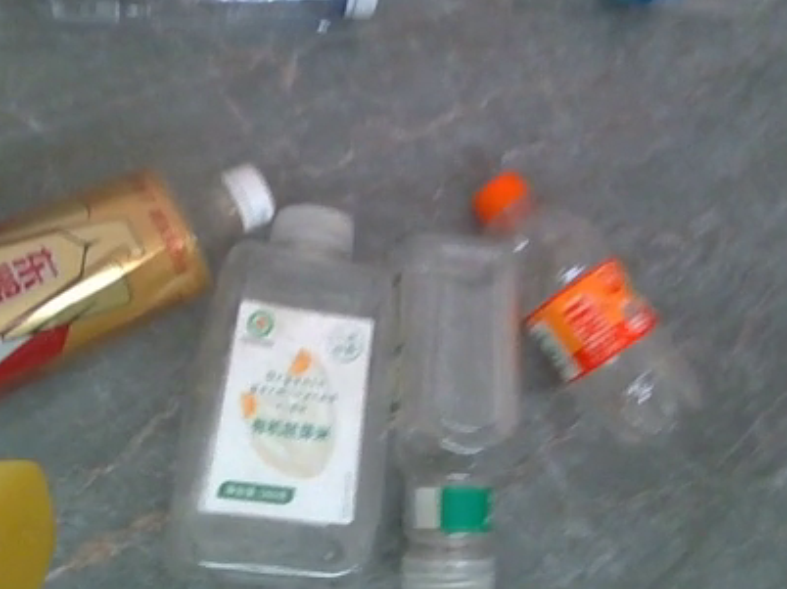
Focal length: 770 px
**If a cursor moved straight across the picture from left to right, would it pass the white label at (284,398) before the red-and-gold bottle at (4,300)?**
no

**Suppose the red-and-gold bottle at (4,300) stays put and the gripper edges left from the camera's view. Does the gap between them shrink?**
yes

